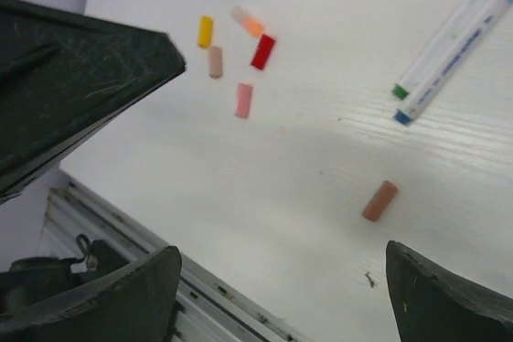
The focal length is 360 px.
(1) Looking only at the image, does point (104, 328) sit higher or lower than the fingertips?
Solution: lower
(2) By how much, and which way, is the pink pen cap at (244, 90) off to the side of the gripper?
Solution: left by 40 millimetres
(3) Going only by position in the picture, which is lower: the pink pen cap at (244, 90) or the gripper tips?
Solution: the gripper tips
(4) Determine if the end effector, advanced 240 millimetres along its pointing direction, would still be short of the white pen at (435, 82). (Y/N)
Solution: N
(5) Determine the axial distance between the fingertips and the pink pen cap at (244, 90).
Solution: about 222 millimetres
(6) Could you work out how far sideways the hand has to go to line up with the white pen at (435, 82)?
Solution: right by 99 millimetres
